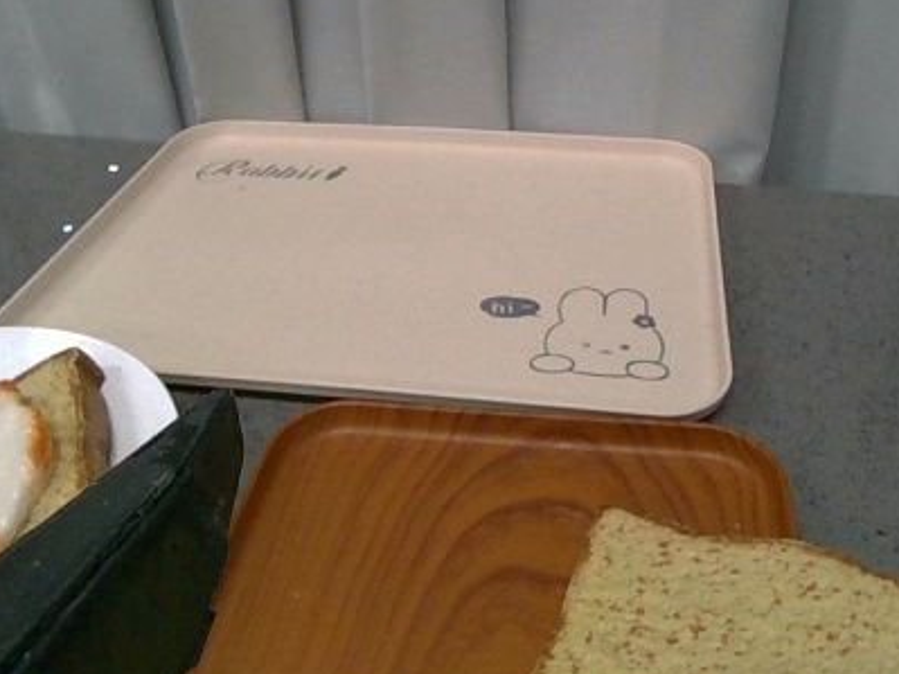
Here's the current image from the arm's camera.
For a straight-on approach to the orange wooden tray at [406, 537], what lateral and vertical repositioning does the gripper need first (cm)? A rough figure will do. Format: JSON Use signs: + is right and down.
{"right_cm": -5, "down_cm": 22}
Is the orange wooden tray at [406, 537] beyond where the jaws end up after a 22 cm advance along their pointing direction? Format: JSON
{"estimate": false}
